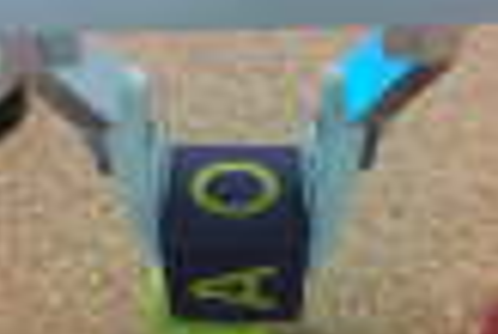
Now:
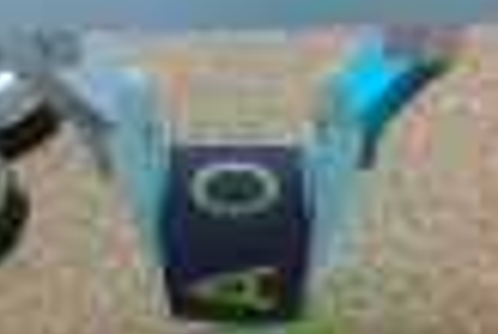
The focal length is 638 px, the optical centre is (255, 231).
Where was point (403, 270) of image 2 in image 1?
[355, 276]
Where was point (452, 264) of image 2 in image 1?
[402, 272]
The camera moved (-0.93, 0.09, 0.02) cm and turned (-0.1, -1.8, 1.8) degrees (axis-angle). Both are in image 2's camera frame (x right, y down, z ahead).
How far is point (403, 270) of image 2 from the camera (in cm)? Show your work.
Same point in image 1: (355, 276)
Lens distortion: small
Corrected for the turn = (355, 276) rotated by (0.1, 1.8, -1.8) degrees = (377, 272)
Shift in x = 377 − 403 = -26 px
Pixels from centre = 377 − 255 = 122 px
Depth = (focal length × move right − pixels from centre × move ahead) / shift = (638 × (-0.93) − 122 × 0.02) / (-26) = (-593.34 − 2.44) / (-26) = -595.78 / (-26) = 22.9 cm
